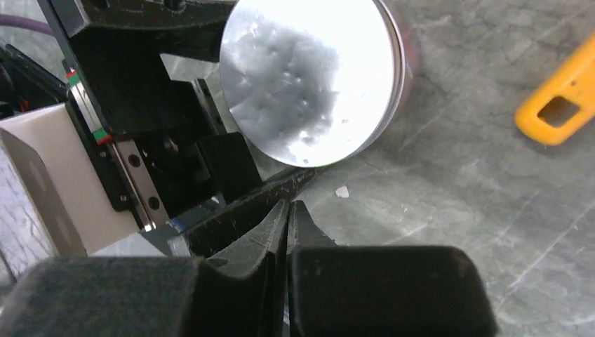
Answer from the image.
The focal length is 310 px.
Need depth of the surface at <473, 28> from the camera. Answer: About 15.0 centimeters.
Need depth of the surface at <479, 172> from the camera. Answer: About 17.0 centimeters.
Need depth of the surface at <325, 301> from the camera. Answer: About 3.1 centimeters.
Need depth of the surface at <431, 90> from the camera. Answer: About 16.8 centimeters.
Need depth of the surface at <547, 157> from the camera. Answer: About 15.3 centimeters.
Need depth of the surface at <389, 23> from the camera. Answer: About 11.0 centimeters.
